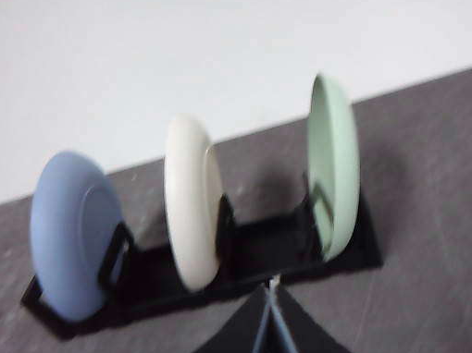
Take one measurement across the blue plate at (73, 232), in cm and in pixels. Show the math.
Real size ≈ 17.6 cm
Edges: (55, 312), (90, 160)
Size in pixels = √((90 - 55)² + (312 - 160)²) = 156 px
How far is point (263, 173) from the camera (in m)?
0.675
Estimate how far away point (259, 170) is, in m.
0.685
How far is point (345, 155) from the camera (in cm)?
35.0
